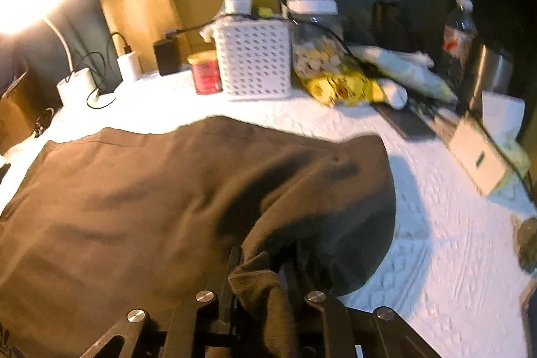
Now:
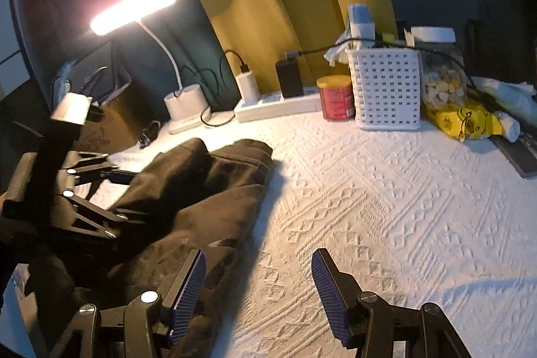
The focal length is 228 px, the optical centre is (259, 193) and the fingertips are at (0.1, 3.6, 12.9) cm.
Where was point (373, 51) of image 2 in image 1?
[238, 25]
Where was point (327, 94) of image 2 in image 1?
[197, 69]
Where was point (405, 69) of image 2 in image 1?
[271, 40]
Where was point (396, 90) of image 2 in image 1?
[261, 61]
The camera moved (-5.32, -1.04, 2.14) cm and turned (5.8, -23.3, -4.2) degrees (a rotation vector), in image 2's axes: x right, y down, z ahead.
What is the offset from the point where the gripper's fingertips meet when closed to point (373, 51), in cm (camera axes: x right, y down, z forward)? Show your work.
Match in image 1: (238, 25)
Lens distortion: too large to triangulate
Depth ≈ 20.6 cm
Right of the camera ≈ 13.4 cm
Down from the camera ≈ -16.8 cm
Offset = (right, down, depth) - fingertips = (13.4, -16.8, 20.6) - (0.1, 3.6, 12.9) = (13.3, -20.4, 7.7) cm
Would closing now pinch that exact spot? no
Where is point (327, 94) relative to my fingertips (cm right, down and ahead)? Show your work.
Match in image 1: (197, 69)
Lens distortion: too large to triangulate
Depth ≈ 30.2 cm
Right of the camera ≈ 10.0 cm
Down from the camera ≈ -14.4 cm
Offset = (right, down, depth) - fingertips = (10.0, -14.4, 30.2) - (0.1, 3.6, 12.9) = (9.9, -18.0, 17.3) cm
Would closing now pinch that exact spot? no
